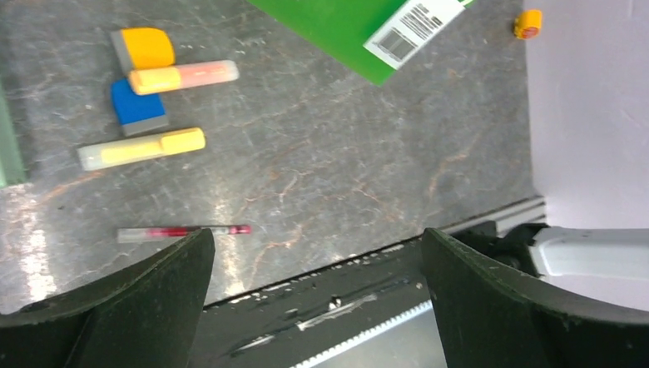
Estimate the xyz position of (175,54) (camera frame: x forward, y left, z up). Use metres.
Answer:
(0.387, 0.161, 0.140)

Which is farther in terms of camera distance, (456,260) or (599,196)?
(599,196)

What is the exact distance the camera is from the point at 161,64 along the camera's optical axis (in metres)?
0.362

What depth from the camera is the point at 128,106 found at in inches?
13.59

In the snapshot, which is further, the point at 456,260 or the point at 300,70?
the point at 300,70

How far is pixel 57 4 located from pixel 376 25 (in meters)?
0.295

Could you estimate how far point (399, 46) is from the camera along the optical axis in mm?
297

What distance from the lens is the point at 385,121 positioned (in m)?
0.556

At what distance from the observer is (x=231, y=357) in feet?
1.402

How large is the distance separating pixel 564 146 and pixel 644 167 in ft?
0.465

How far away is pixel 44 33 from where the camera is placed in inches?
12.81

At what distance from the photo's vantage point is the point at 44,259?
0.329 m

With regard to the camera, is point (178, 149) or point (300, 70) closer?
point (178, 149)

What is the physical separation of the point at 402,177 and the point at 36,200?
46.6 cm

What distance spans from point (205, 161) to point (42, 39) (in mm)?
183

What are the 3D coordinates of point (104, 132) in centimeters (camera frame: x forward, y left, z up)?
(35.3, 21.8, 5.1)

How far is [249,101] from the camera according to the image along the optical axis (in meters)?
0.435
